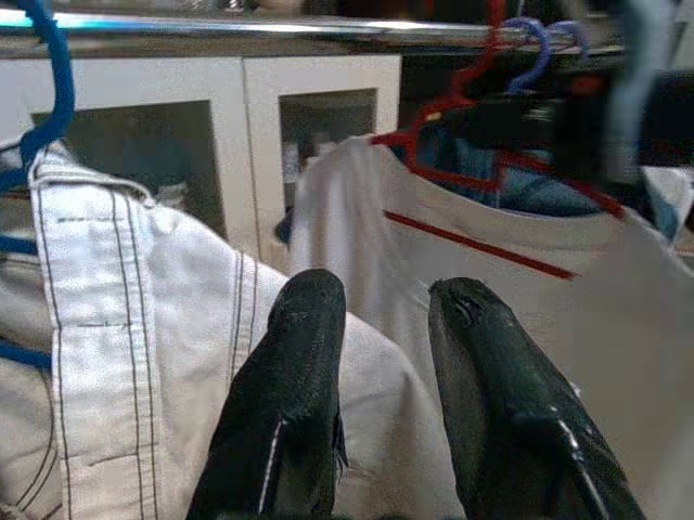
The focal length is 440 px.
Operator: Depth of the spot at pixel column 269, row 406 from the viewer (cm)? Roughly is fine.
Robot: 6 centimeters
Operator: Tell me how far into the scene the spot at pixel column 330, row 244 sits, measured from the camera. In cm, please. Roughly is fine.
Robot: 39 centimeters
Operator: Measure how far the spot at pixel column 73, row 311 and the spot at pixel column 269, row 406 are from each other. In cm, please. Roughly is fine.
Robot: 13 centimeters
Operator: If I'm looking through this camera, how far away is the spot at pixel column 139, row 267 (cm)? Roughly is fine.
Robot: 17 centimeters
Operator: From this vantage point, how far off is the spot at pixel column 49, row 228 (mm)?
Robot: 157 millimeters
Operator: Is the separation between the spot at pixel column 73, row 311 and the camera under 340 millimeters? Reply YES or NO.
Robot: YES
